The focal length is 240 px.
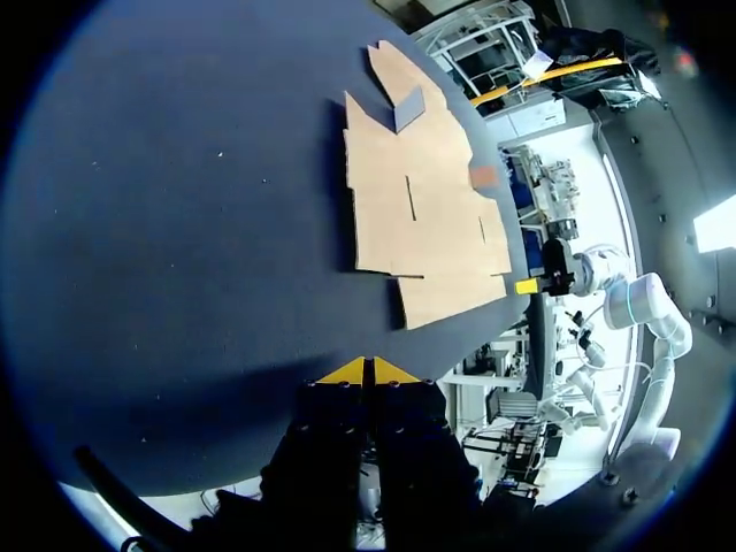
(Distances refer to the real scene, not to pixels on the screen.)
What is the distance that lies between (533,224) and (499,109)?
2.10m

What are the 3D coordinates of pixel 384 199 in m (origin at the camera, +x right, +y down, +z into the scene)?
(0.011, -0.051, 0.171)

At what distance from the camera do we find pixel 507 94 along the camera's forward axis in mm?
2553

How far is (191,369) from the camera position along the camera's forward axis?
2.85 inches

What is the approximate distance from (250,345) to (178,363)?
0.03 m

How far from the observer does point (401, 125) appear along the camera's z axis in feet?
0.66

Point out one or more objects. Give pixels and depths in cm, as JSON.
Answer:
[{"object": "table", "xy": [171, 230], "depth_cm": 7.5}]

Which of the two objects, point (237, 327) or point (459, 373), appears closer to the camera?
point (237, 327)

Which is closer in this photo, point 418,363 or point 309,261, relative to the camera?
point 309,261

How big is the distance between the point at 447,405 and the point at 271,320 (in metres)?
1.97

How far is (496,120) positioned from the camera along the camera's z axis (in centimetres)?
303.5

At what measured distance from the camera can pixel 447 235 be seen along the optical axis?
0.24 meters

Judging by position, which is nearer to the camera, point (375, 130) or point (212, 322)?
point (212, 322)

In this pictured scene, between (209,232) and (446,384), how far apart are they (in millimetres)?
1881

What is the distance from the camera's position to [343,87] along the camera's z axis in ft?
0.54

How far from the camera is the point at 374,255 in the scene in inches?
5.74

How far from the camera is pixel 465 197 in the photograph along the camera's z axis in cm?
30.6

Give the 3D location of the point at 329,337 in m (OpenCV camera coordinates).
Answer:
(-0.021, 0.036, 0.124)
